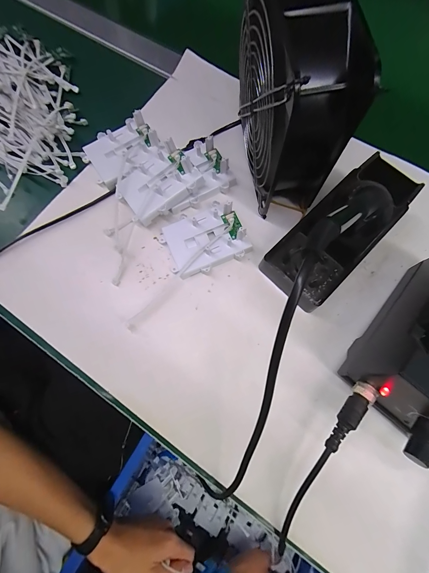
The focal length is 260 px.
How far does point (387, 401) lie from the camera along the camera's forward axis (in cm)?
21.0

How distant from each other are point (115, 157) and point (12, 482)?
0.381m

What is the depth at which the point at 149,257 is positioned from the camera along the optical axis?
0.921ft

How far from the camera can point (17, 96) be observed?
1.018 ft

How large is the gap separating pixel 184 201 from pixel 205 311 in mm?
121

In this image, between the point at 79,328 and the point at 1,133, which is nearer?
the point at 79,328

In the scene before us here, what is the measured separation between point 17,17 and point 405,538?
0.773 meters

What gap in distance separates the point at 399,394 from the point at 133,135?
0.368 metres

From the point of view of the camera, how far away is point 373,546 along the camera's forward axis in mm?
215

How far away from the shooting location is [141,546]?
330mm

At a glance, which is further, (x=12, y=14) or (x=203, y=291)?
(x=12, y=14)

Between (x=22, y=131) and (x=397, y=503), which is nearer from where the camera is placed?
(x=397, y=503)

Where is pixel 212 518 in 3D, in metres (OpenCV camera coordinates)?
(-0.003, 0.494, 0.556)

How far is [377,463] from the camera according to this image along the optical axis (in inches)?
9.15

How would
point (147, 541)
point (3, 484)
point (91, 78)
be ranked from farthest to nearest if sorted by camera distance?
point (91, 78) > point (147, 541) > point (3, 484)

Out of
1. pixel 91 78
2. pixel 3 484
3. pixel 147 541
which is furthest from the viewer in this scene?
pixel 91 78

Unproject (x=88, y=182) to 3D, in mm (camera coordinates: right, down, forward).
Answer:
(-146, -121, 303)

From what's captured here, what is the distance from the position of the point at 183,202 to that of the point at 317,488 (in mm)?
300

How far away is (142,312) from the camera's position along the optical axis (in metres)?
0.265

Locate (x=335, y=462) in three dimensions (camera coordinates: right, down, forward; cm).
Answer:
(10.9, 15.7, 23.3)

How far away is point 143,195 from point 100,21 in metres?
0.320

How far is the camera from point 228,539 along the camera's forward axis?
556mm

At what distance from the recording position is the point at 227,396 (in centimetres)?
24.9
